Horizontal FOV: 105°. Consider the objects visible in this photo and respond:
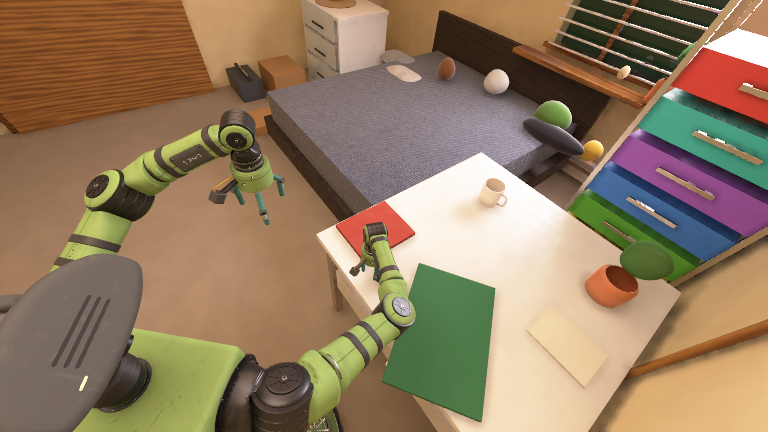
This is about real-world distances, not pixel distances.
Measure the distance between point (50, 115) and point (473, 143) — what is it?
3620 mm

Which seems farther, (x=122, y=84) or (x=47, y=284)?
(x=122, y=84)

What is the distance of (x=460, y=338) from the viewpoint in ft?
3.197

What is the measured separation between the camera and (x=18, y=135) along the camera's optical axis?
2.546 meters

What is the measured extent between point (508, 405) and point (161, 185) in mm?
1068

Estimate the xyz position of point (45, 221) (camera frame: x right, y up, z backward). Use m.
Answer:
(-2.304, -0.037, -2.005)

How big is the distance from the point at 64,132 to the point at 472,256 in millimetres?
3612

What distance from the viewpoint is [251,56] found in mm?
3310

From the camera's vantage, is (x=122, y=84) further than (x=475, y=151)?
Yes

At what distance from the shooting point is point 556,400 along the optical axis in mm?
891

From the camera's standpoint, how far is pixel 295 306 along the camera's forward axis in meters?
1.753

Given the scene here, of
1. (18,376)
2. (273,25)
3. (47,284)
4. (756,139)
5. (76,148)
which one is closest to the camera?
(18,376)

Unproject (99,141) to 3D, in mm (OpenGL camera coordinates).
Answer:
(-2485, 651, -2574)

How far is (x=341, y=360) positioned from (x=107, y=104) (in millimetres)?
3609

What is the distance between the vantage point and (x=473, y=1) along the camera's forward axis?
290.5cm

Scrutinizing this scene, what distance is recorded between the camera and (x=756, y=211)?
1028mm

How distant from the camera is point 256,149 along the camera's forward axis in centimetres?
61.9

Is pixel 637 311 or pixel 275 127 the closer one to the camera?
pixel 637 311

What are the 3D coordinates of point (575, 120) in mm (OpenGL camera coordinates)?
(1576, 786, -2425)

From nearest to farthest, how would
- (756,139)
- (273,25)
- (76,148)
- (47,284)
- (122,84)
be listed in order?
(47,284)
(756,139)
(76,148)
(122,84)
(273,25)

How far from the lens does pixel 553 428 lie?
84.4 cm

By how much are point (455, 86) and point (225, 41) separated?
2.422 m

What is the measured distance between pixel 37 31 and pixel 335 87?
226.2cm
